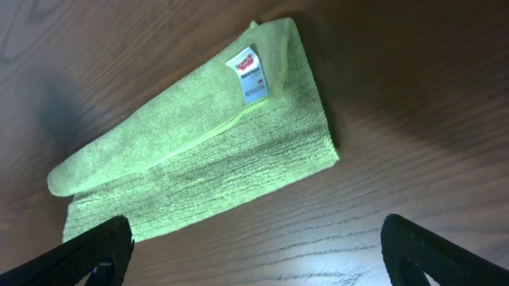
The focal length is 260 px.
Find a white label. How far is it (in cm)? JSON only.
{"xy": [244, 63], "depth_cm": 18.8}
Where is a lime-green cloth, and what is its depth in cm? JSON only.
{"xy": [203, 151], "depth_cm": 21.6}
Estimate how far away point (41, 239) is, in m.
0.37
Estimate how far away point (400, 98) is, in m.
0.16
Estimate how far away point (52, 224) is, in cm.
35.4
